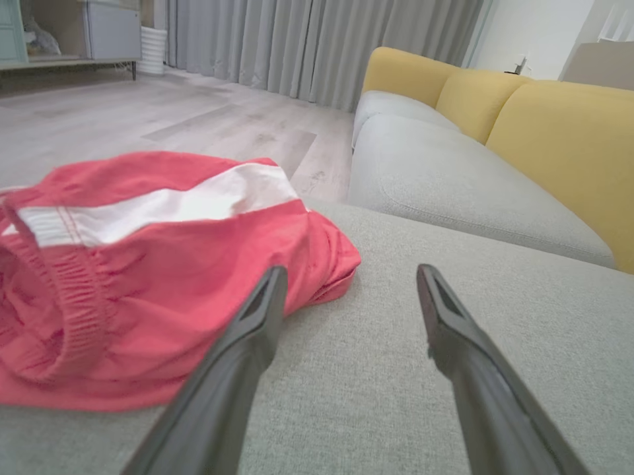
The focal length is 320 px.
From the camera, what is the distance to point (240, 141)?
74.22 inches

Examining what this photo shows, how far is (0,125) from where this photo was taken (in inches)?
57.06

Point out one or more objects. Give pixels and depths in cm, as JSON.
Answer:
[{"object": "garment", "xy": [113, 278], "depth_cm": 16.2}]

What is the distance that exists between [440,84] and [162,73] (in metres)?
2.442

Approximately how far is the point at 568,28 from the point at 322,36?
236.4 cm

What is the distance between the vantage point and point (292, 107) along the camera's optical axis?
3.095m

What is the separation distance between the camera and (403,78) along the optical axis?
260.2 cm

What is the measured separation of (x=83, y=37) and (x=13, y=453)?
8.894ft

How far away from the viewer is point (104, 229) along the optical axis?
0.171 metres

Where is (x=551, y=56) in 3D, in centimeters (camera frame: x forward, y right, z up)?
(165.2, 128.7, 100.8)

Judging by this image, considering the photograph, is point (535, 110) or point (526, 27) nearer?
point (535, 110)

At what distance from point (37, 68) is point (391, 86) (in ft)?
8.308

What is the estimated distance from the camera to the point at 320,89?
11.658 feet

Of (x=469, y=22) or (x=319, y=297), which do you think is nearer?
(x=319, y=297)

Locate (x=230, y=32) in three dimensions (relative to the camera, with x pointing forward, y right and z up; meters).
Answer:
(3.403, -0.866, 2.066)

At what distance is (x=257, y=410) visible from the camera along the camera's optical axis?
7.09 inches

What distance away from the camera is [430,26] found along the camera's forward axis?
317.1 centimetres

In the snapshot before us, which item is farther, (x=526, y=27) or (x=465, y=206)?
(x=526, y=27)
